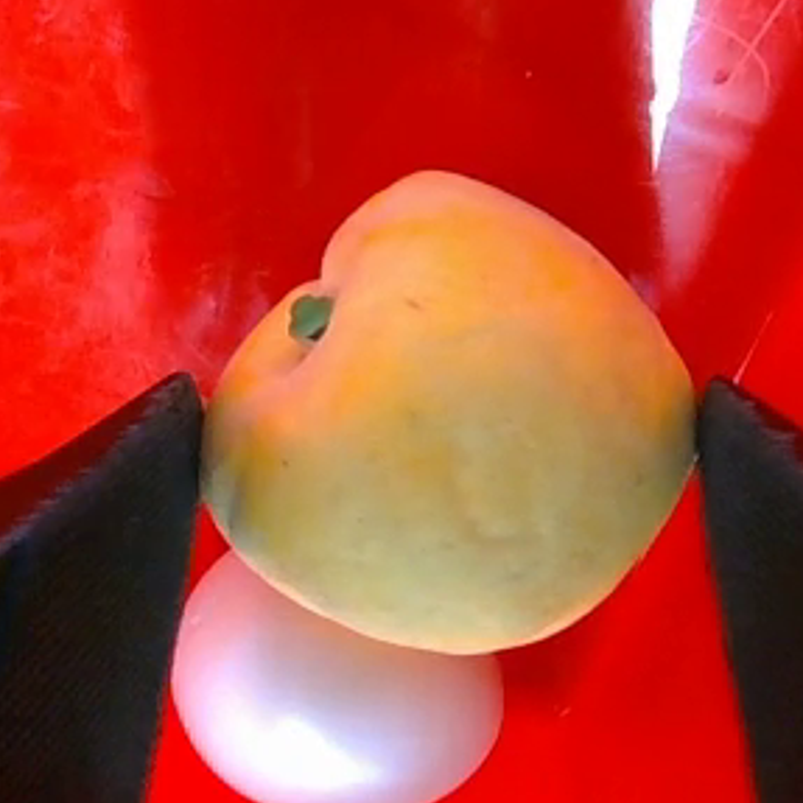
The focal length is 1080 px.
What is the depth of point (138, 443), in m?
0.113
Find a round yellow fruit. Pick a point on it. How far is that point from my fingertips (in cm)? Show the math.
Where the fingertips would meet: pixel (415, 416), depth ≈ 14.9 cm
Round yellow fruit: pixel (451, 449), depth ≈ 13.0 cm
Ahead = object depth - fingertip depth = 13.0 - 14.9 = -1.9 cm
Right of the fingertips ≈ 0.4 cm
Down from the fingertips ≈ 0.2 cm
Total distance = √(ahead² + right² + down²) = √((-1.9)² + 0.4² + 0.2²) = 2.0 cm
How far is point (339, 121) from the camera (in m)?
0.168
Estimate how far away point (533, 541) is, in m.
0.132
